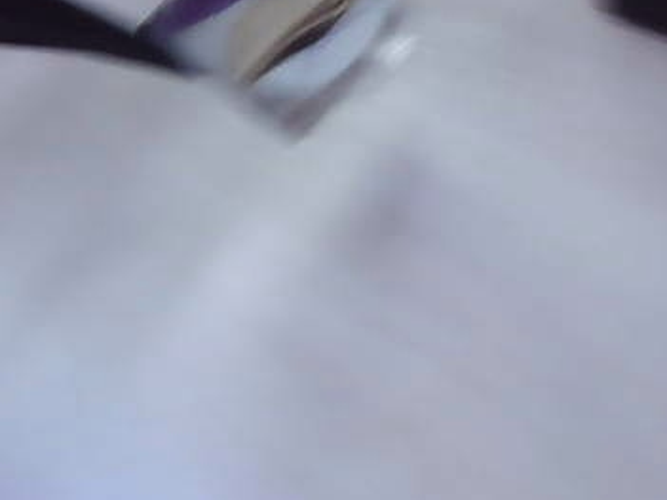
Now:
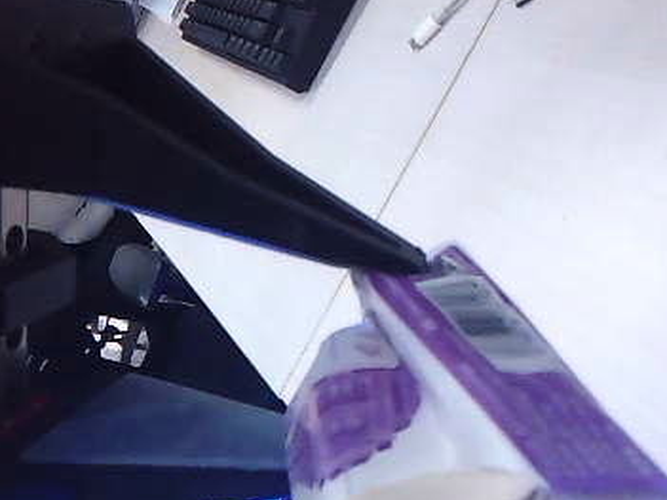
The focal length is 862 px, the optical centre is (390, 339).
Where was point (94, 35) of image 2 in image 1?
moved
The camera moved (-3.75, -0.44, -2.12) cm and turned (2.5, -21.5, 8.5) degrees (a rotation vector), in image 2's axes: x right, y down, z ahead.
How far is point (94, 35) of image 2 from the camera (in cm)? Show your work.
In image 1: it moved, so can't triangulate
Depth by eye ≈ 16.5 cm
